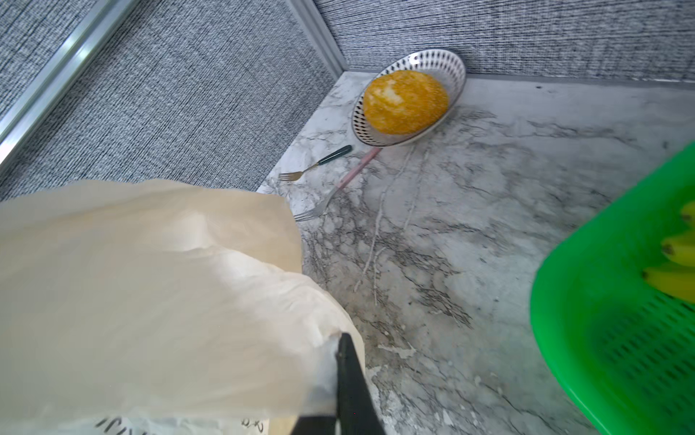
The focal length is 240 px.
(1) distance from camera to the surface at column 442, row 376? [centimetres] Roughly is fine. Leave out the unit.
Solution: 26
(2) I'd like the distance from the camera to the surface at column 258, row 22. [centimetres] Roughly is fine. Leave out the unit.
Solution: 56
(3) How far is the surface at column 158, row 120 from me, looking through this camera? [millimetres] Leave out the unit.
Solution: 527
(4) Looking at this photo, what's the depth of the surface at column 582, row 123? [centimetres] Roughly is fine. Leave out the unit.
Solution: 31
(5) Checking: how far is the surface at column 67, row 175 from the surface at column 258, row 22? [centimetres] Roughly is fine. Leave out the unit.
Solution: 50
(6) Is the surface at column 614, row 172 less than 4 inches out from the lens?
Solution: No
